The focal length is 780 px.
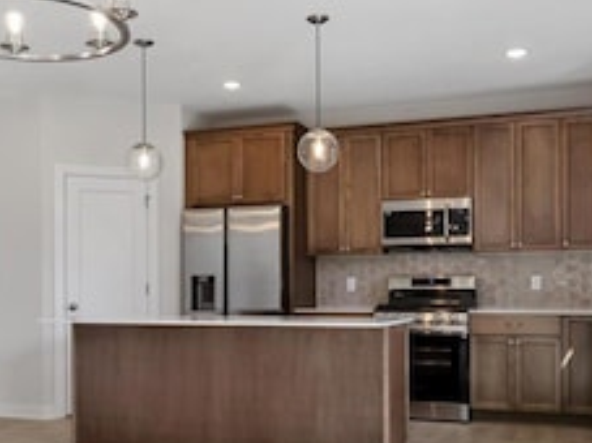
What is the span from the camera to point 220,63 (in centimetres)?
576

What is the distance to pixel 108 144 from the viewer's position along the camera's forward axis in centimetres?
669

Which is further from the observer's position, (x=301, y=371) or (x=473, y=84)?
(x=473, y=84)

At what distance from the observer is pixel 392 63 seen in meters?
5.81

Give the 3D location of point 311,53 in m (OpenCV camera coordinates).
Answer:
(0.10, -1.16, 5.52)

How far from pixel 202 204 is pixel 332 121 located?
148 cm

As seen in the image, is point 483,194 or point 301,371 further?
point 483,194

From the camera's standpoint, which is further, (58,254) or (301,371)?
(58,254)

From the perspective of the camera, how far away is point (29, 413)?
6.27m

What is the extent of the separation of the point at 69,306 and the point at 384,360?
3.19m

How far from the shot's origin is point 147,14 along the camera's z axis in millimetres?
4686

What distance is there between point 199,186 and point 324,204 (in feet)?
3.75

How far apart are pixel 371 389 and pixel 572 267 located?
302 cm

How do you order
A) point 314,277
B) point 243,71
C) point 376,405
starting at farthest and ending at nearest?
point 314,277 → point 243,71 → point 376,405

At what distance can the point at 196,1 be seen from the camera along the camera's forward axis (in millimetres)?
4494

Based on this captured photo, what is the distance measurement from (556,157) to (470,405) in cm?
211

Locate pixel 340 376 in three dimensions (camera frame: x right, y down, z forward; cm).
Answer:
(25, 90, 441)

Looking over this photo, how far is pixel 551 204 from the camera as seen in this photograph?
21.0ft

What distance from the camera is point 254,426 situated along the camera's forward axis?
15.0ft

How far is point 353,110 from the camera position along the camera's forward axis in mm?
7316

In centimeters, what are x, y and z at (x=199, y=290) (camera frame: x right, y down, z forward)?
(-88, 63, 691)

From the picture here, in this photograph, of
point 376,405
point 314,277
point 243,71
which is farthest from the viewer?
point 314,277

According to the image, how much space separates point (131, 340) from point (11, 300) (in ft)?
6.61
